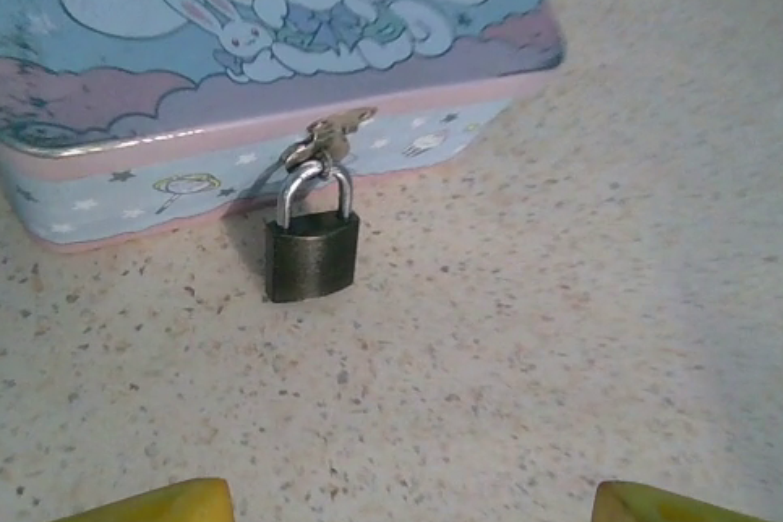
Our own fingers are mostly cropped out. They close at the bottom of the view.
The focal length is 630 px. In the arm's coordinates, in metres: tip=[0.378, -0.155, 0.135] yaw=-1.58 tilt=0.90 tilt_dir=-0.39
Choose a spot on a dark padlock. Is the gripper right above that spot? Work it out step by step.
Dark padlock: at (310, 247)
Where the gripper would land: (245, 509)
Error right in the picture ≈ 0.009 m
Error up in the picture ≈ 0.082 m
Picture right, in the arm's axes = (cos(yaw), sin(yaw)) = (cos(-1.58), sin(-1.58)) = (-0.009, -1.000)
Picture up, in the arm's axes = (-sin(yaw), cos(yaw)) = (1.000, -0.009)
Move = error right × picture right + error up × picture up = 0.009 × (-0.009, -1.000) + 0.082 × (1.000, -0.009) = (0.082, -0.010) m
New position = tip + move = (0.378, -0.155) + (0.082, -0.010) = (0.460, -0.165) m
Distance to move = √(0.082² + (-0.010)²) = 0.083 m
Lined up (within 0.02 m)? 0.083 ≥ 0.02, so no
